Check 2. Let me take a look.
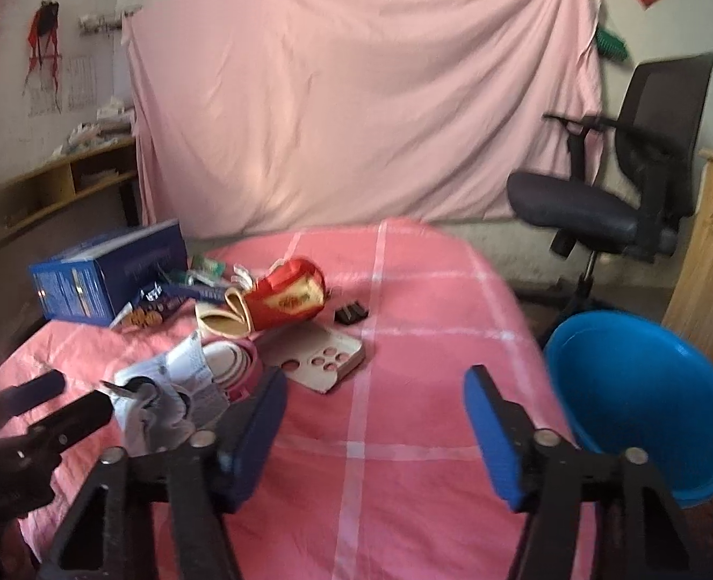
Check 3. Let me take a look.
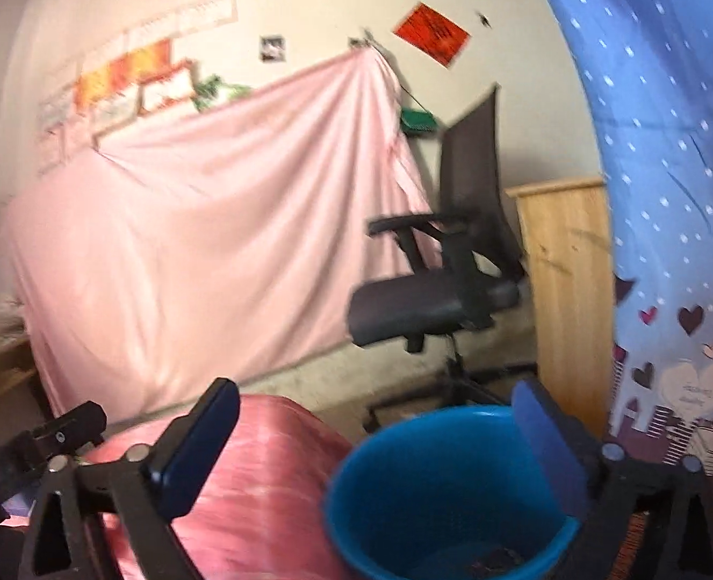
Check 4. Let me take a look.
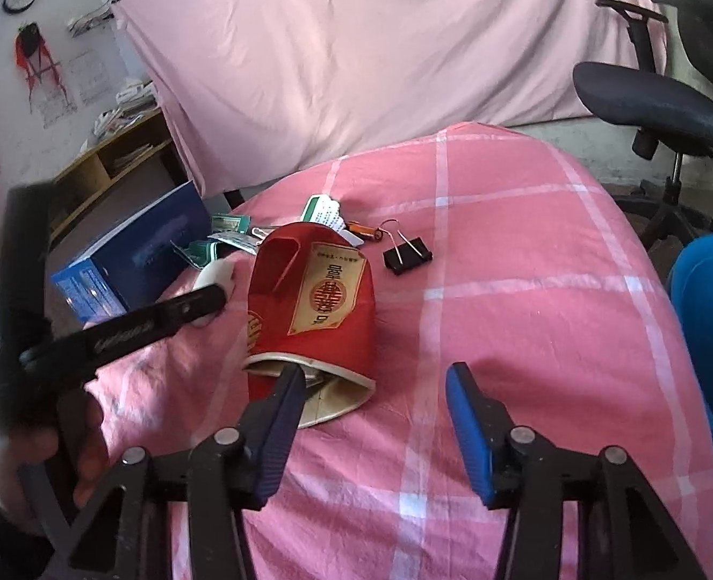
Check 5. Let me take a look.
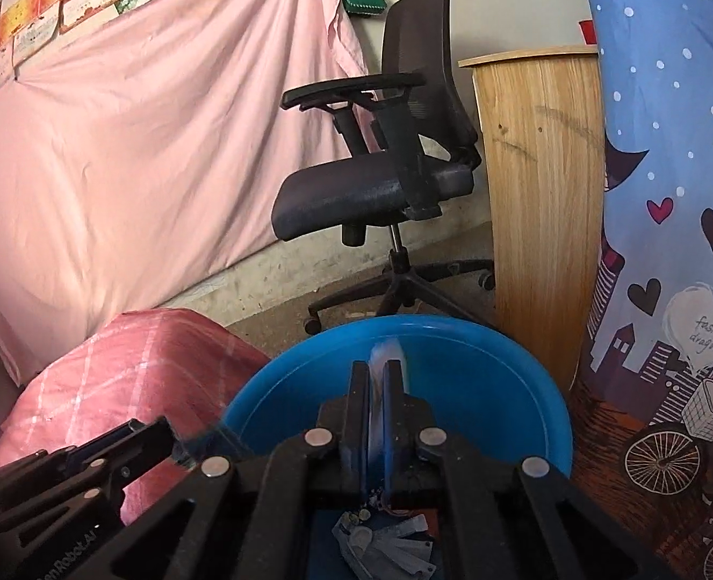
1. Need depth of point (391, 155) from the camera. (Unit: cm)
51.3 centimeters.
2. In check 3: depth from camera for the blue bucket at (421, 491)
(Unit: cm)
36.2 centimeters.
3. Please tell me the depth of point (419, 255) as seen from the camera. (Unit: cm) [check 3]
111.6 centimeters.
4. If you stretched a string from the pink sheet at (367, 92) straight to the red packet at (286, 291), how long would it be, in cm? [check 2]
101.6 centimeters.
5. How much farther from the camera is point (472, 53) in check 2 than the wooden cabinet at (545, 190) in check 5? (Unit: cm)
39.4 centimeters.
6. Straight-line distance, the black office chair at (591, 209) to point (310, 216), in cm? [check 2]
95.7 centimeters.
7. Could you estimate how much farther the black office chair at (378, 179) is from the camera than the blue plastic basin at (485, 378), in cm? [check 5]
33.6 centimeters.
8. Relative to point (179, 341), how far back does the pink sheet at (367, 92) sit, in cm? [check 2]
75.0 centimeters.
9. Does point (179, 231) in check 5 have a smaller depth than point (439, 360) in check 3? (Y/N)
Y.
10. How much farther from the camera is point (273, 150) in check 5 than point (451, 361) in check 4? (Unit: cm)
89.9 centimeters.
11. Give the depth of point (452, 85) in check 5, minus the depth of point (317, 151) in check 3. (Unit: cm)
-67.9 centimeters.
